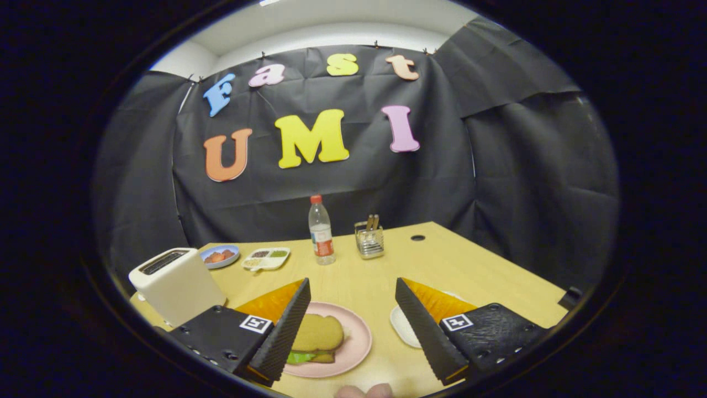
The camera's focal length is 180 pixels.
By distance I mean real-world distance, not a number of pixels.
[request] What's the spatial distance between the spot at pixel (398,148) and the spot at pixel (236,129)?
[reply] 92.8 centimeters
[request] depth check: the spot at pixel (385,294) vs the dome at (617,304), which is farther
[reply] I can't see the dome here.
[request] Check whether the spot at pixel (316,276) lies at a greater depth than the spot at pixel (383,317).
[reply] yes
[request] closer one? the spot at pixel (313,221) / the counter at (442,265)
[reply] the counter at (442,265)
